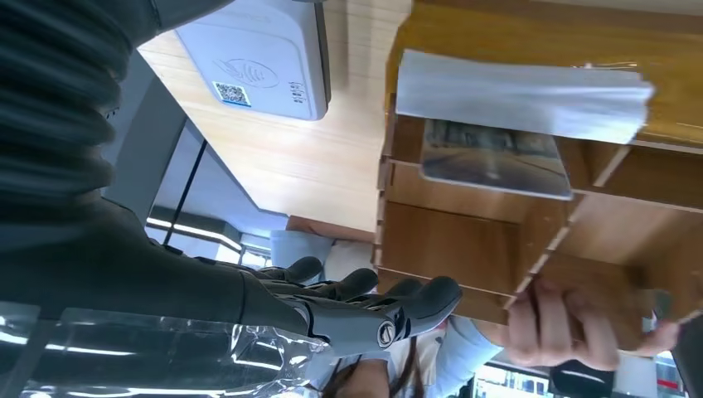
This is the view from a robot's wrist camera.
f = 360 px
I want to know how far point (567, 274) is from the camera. The camera is 0.262 m from point (567, 274).
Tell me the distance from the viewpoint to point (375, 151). Close to 0.351 m.
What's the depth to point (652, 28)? 0.141 m.
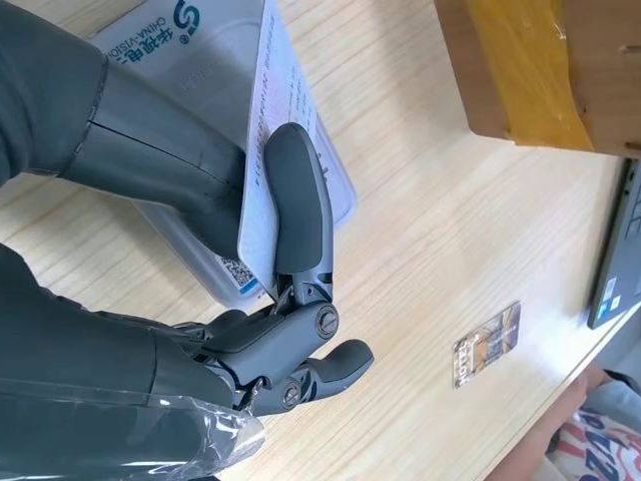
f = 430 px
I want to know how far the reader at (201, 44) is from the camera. The camera is 0.151 m from the reader at (201, 44).
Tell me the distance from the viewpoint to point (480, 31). Close to 0.230 m.
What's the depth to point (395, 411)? 0.345 m.
